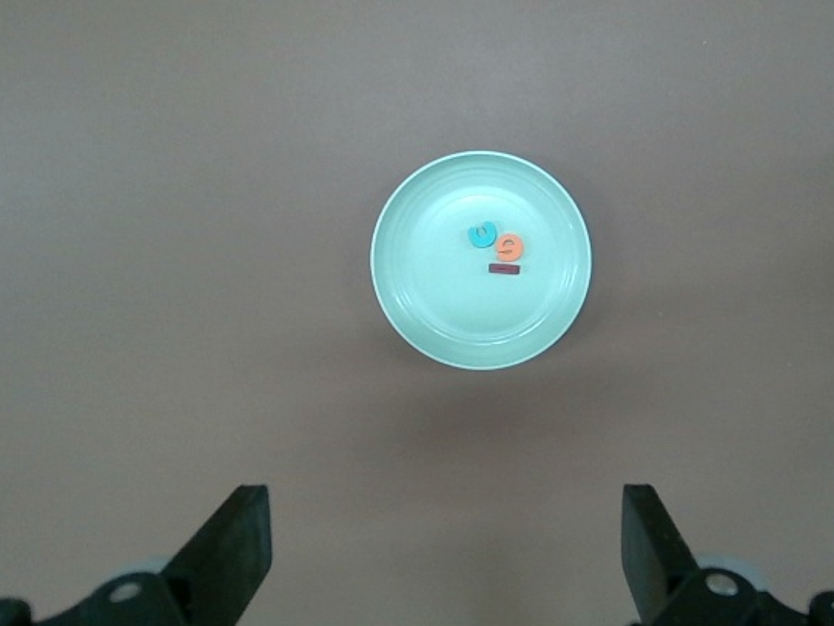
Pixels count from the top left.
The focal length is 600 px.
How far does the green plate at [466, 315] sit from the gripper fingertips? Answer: Approximately 39.5cm.
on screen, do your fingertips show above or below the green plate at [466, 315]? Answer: Below.
